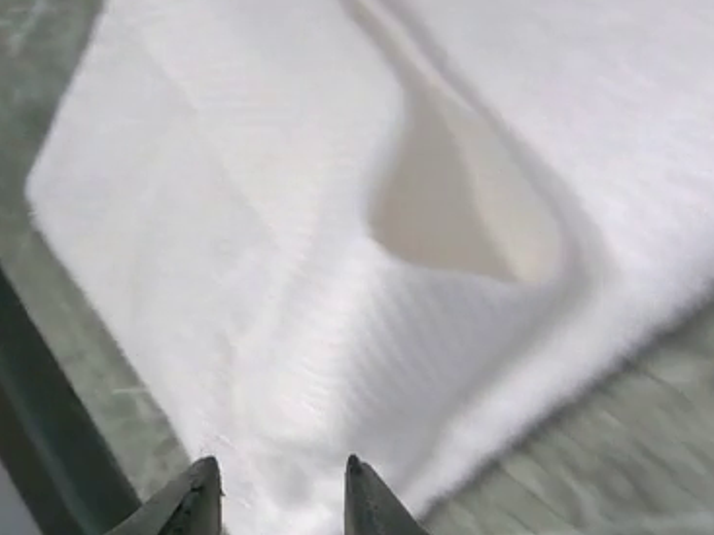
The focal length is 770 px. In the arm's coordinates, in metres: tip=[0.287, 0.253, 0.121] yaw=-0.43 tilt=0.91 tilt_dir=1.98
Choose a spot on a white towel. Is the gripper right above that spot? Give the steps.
White towel: pixel (376, 181)
Spot straight below the gripper: (529, 371)
Gap right in the image ≈ -0.045 m
Gap up in the image ≈ 0.050 m
Image right, in the arm's axes = (cos(yaw), sin(yaw)) = (cos(-0.43), sin(-0.43)) = (0.909, -0.417)
Image up, in the arm's axes = (-sin(yaw), cos(yaw)) = (0.417, 0.909)
Move = gap right × image right + gap up × image up = -0.045 × (0.909, -0.417) + 0.050 × (0.417, 0.909) = (-0.020, 0.064) m
Goal = tip + move = (0.287, 0.253) + (-0.020, 0.064) = (0.267, 0.317) m
Length of the move = √((-0.020)² + 0.064²) = 0.067 m
Lined up (within 0.02 m)? 0.067 ≥ 0.02, so no
